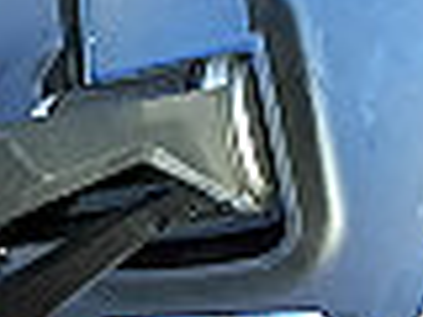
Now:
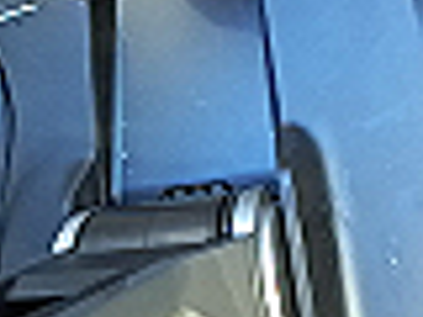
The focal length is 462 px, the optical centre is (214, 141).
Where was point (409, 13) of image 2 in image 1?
out of view
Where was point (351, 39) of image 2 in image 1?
out of view
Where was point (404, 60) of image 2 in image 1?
out of view
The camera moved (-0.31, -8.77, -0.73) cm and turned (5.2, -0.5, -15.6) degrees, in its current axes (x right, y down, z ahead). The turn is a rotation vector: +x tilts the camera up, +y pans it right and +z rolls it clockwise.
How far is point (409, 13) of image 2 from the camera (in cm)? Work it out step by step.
In image 1: out of view, so can't triangulate
Depth ≈ 39.1 cm
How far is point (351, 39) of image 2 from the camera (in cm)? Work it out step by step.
In image 1: out of view, so can't triangulate
Depth ≈ 40.7 cm
